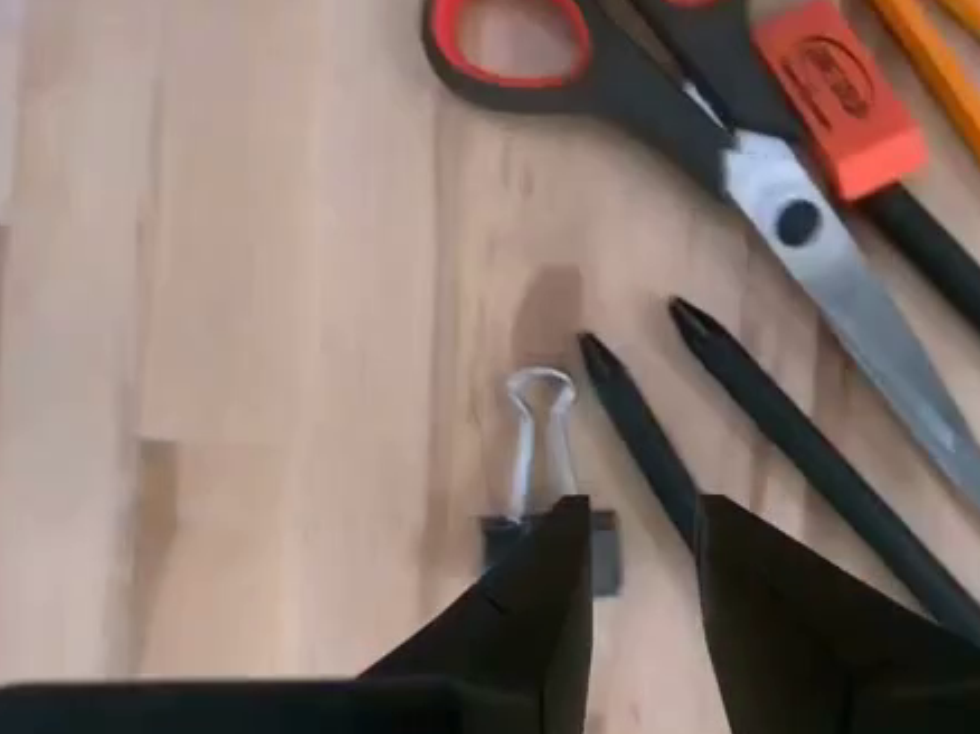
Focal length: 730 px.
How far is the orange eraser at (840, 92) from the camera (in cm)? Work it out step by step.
Real size ~ 1.8 cm
Opposite edges: (804, 113), (878, 72)
Size in the image = sqrt((878 - 804)**2 + (113 - 72)**2) = 85 px
Distance = focal length * real size / size in the image = 730 * 1.8 / 85 = 15.5 cm
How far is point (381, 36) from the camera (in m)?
0.186
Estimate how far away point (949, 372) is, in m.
0.169
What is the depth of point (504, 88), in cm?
17.3
